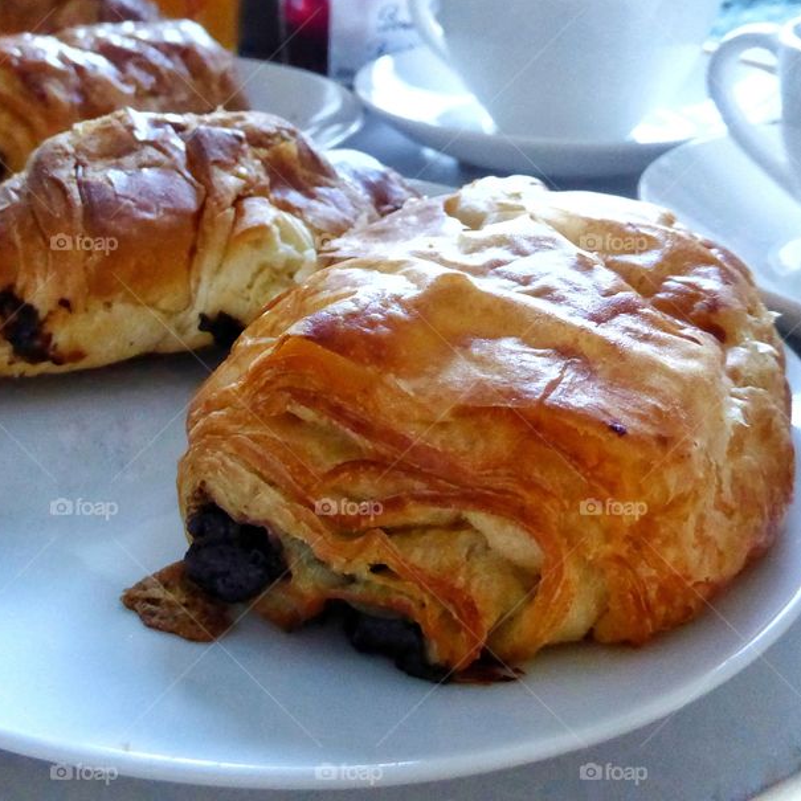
**Question:** Jaw opening for the cup handle @ (731, 105)?
**Answer:** I'd put it at 2.1 centimetres.

**Question:** Roughly how long would you say the cup handle @ (731, 105) is?
**Answer:** It measures roughly 4.6 centimetres.

**Question:** Work out how far the white coffee cup @ (569, 35) is from the camera's viewpoint.
**Answer:** Roughly 47.6 centimetres from the viewpoint.

